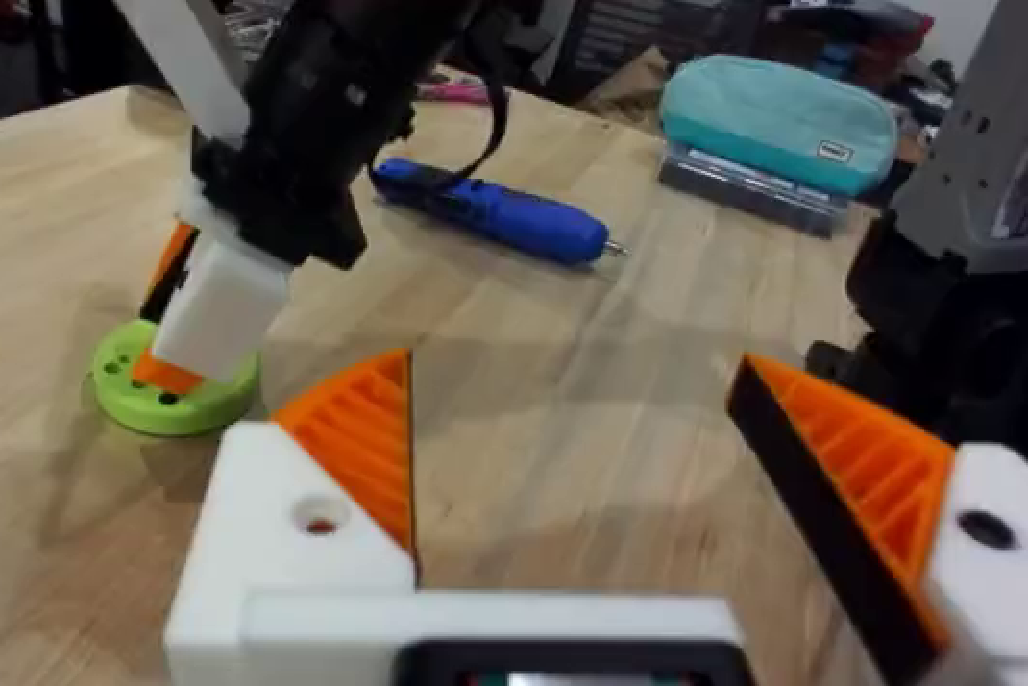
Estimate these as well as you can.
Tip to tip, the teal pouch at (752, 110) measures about 24.4 centimeters.
